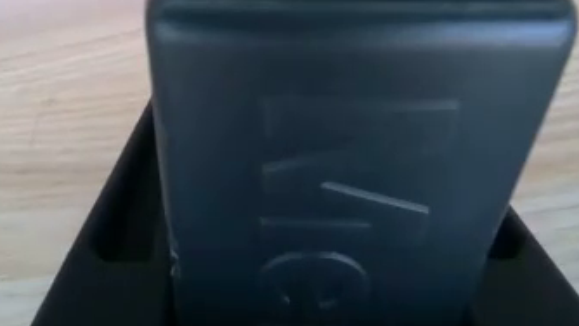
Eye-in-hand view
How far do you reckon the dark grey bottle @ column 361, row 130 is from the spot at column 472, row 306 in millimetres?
36
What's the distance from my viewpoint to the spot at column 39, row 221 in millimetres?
172
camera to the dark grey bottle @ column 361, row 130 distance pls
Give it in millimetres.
55
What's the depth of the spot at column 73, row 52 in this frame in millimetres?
247
